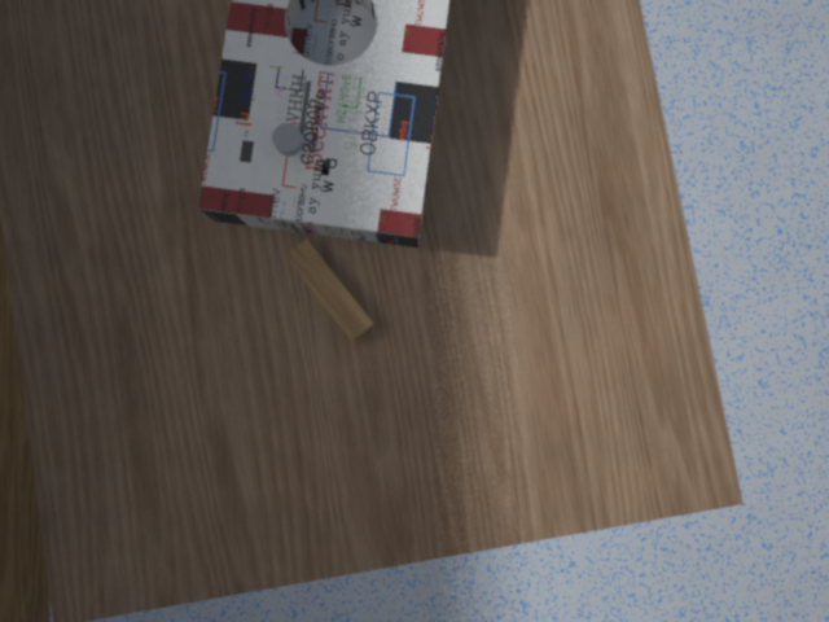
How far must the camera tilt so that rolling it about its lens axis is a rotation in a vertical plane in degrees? 85 degrees
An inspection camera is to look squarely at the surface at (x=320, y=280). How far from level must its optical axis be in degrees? 90 degrees
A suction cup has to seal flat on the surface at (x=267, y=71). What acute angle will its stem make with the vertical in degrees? 0 degrees
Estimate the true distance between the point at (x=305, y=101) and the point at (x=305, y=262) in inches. 3.6 inches
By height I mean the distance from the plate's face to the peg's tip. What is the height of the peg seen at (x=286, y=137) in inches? 0.4 inches
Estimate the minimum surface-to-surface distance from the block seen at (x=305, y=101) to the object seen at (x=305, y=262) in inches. 0.2 inches
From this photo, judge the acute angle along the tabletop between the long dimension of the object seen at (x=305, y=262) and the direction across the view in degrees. 51 degrees
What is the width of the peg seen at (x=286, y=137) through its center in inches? 0.6 inches
